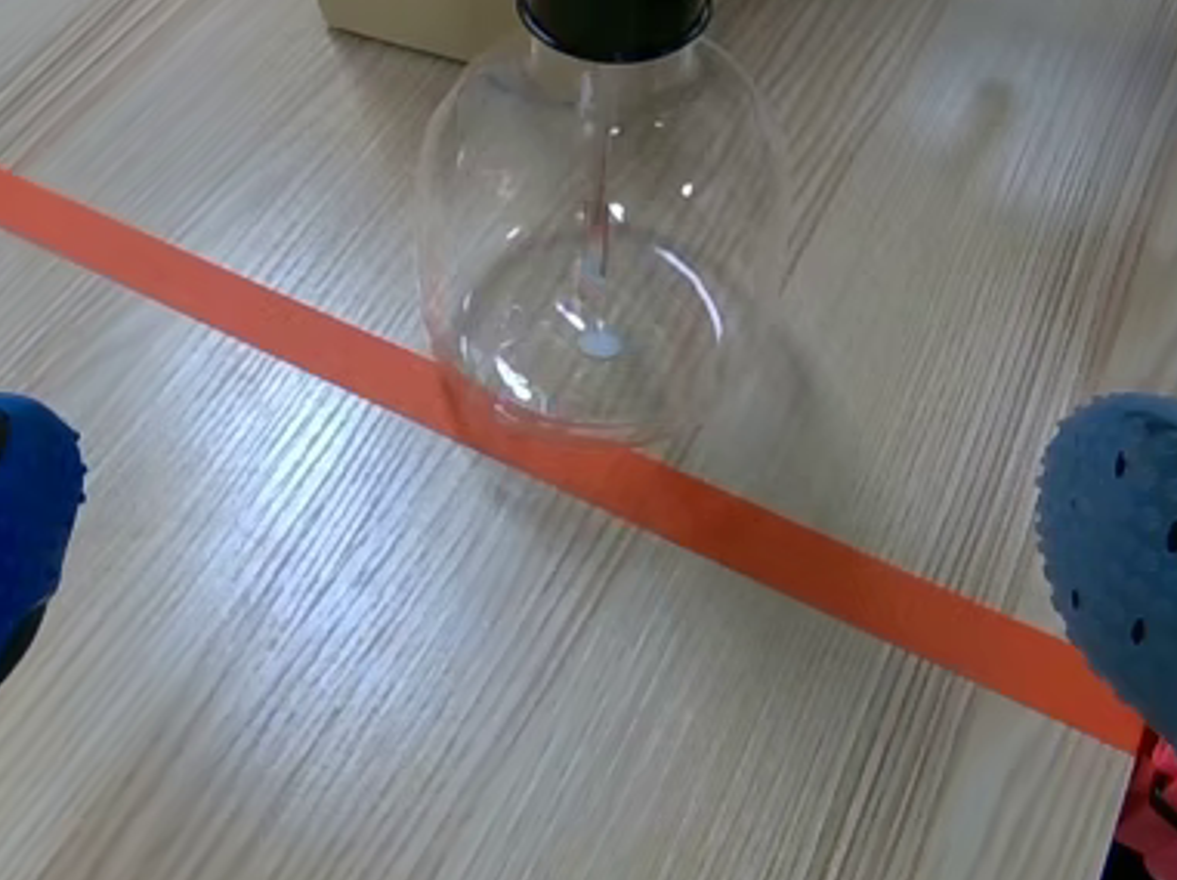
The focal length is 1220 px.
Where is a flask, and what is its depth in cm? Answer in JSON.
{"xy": [597, 174], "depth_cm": 27.0}
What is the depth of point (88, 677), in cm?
30.0
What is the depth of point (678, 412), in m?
0.33
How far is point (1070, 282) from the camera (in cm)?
34.7
